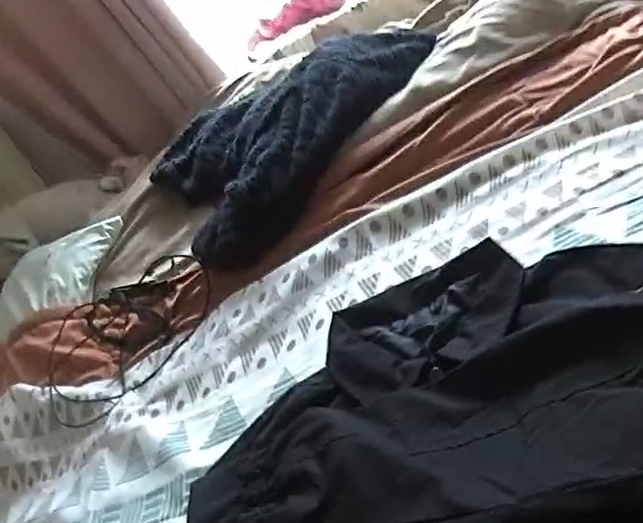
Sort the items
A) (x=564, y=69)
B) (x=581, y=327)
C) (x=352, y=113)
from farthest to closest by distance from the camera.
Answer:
(x=352, y=113), (x=564, y=69), (x=581, y=327)

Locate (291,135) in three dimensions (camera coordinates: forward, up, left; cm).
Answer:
(86.3, 20.0, 5.0)

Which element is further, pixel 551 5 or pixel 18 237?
pixel 18 237

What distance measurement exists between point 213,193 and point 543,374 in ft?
2.724

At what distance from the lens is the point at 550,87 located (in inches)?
27.71

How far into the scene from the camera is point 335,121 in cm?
85.3

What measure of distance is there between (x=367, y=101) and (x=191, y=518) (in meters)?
0.672

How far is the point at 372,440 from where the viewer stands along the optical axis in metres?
0.371

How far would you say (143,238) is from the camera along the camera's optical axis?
1141mm

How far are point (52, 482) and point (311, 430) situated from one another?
1.944 feet

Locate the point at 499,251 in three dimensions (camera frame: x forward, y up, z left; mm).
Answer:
(474, 12, -156)

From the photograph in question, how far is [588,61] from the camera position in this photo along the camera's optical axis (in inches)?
27.40

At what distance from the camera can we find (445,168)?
713 mm

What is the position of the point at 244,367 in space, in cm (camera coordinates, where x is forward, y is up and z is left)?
(65.8, -12.6, 9.5)

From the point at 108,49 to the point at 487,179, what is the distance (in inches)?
49.60

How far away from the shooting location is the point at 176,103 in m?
1.522

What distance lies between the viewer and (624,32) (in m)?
0.679

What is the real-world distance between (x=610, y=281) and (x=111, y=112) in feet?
5.033

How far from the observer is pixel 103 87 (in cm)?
151.5

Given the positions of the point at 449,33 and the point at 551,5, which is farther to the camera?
the point at 449,33

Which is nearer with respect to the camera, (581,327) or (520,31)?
(581,327)

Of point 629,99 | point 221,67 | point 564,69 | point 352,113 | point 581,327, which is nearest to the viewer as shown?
point 581,327

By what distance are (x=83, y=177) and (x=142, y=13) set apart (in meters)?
0.568
